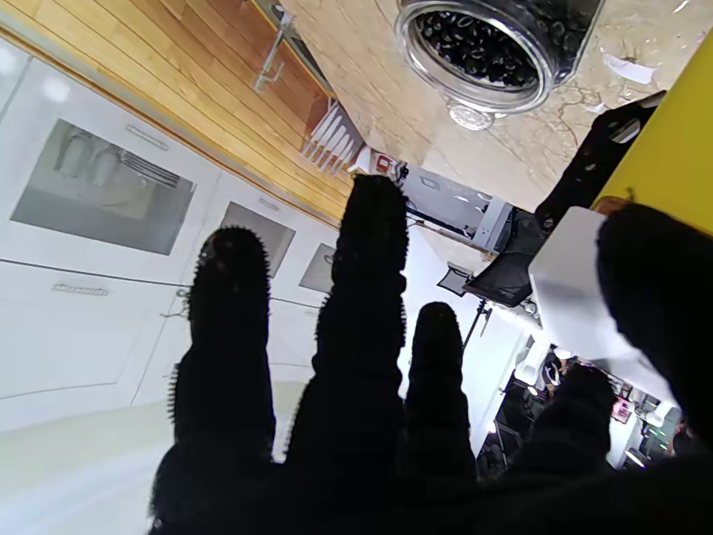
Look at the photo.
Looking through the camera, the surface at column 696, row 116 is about 14 centimeters away.
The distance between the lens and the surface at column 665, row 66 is 32 centimeters.
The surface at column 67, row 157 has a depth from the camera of 50 centimeters.
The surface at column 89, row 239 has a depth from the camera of 56 centimeters.
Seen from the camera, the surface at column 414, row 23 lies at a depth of 24 centimeters.
